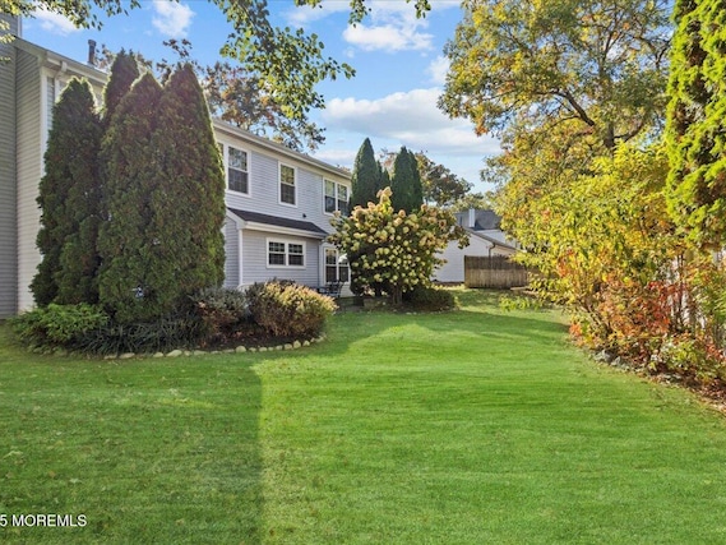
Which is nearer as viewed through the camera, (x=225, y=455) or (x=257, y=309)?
(x=225, y=455)

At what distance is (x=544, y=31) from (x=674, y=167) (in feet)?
36.7

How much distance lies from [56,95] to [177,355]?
781 centimetres

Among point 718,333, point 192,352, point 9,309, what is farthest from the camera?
point 9,309

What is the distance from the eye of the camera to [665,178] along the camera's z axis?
5750 millimetres

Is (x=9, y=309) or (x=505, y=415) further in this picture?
(x=9, y=309)

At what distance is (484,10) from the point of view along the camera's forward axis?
48.3 ft

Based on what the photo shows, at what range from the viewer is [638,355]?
21.1ft

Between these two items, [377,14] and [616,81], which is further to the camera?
[616,81]

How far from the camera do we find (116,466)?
10.8 ft

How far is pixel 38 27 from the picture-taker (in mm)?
10782

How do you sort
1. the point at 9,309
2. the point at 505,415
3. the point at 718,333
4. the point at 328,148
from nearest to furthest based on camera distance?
the point at 505,415 < the point at 718,333 < the point at 9,309 < the point at 328,148

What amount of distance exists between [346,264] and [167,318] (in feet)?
42.3

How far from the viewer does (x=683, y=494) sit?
2.86 m

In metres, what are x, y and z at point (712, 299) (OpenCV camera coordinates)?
(3.55, 0.27, 4.73)

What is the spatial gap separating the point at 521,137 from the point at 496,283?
9.33 m

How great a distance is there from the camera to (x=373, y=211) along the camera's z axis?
1500 centimetres

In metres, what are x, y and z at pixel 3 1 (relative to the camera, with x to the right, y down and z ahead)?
(-4.08, -3.07, 5.36)

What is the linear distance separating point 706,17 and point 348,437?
207 inches

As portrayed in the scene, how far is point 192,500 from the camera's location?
2.82 meters

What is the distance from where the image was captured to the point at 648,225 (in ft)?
18.9

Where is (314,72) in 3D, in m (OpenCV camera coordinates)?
(-0.48, -1.99, 4.67)

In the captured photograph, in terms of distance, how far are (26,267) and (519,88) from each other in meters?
14.7
